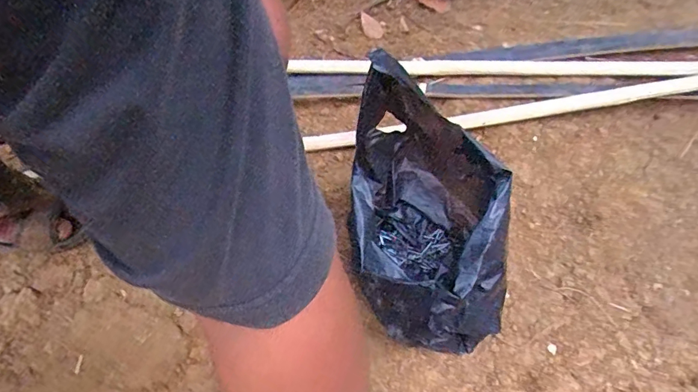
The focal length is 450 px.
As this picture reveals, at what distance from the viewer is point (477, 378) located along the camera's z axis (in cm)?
42.6

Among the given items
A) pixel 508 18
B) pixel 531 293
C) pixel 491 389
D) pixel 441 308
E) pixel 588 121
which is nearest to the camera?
pixel 441 308

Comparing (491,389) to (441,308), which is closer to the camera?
(441,308)

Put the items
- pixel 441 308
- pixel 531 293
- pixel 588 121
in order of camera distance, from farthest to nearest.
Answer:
pixel 588 121 > pixel 531 293 > pixel 441 308

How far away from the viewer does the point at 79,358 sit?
45.4cm

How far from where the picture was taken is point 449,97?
63.0 centimetres

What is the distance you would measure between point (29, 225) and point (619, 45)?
2.619 feet

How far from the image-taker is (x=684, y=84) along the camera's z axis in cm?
58.9

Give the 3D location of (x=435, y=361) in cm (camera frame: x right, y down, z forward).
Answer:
(8.3, 16.0, 43.6)

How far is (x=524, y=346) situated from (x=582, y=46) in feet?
1.502

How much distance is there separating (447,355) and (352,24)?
0.571 metres

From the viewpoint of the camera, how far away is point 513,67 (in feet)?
2.124

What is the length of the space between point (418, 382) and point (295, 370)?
20.9 cm

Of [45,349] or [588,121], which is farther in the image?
[588,121]

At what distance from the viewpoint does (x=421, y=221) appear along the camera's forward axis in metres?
0.496

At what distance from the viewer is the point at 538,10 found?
2.526 ft

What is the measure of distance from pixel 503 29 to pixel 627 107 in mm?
237

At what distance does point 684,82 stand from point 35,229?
0.815m

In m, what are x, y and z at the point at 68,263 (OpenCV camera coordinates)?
(-0.323, 0.078, 0.520)

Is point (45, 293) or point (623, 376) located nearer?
point (623, 376)

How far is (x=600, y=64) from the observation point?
2.082ft

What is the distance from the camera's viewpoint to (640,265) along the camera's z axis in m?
0.482

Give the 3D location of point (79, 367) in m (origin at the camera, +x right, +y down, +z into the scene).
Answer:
(-0.268, 0.170, 0.449)
